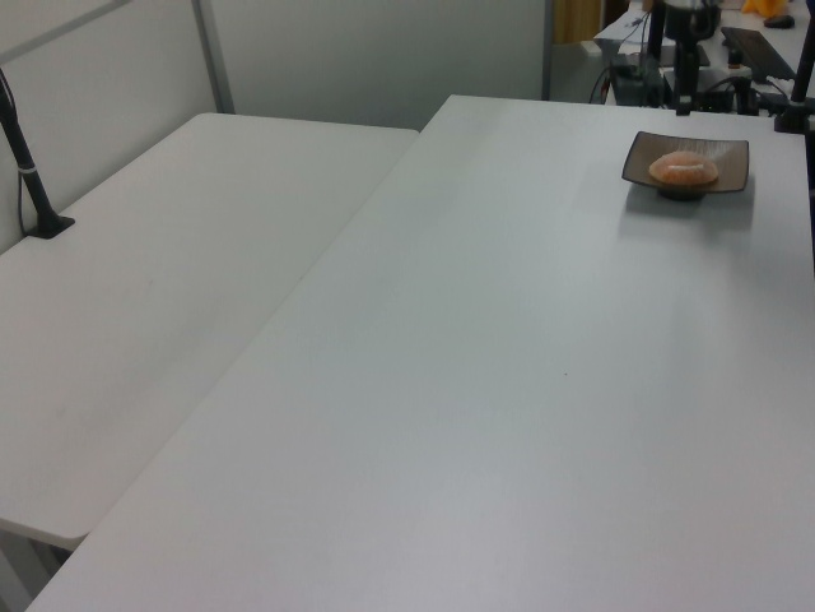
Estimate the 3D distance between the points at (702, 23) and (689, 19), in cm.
2.1
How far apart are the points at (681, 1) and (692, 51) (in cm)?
8.0
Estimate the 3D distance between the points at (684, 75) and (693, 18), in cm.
8.5
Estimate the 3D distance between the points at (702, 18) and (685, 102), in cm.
12.7
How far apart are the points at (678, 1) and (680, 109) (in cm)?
16.3
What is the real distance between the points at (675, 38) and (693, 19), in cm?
3.9
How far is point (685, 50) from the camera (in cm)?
121.3
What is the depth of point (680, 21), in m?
1.195
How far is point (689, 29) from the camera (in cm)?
119.6
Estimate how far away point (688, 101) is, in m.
1.239
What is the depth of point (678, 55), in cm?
123.7
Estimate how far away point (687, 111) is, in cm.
124.9
